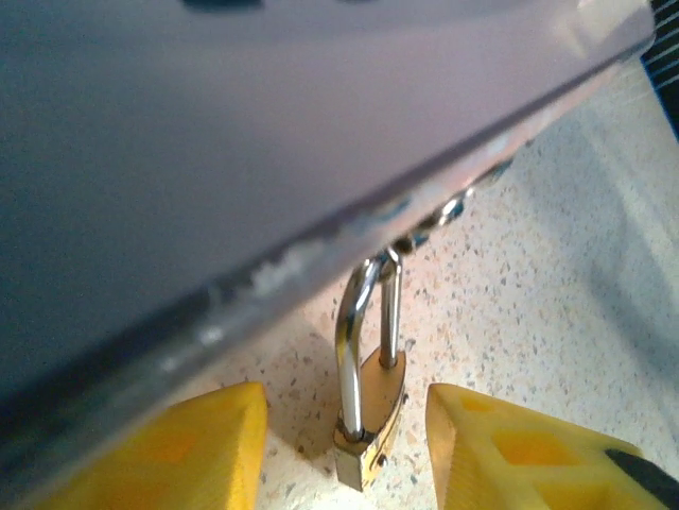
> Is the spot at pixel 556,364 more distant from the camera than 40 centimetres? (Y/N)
N
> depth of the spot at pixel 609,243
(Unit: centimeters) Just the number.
27.8
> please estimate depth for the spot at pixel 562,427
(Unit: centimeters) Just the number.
6.9
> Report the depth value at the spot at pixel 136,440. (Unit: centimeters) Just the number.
6.7
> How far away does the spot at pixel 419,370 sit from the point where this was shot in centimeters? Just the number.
14.3
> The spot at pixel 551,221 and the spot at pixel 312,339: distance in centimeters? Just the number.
17.8
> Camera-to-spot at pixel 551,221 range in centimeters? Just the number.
23.6
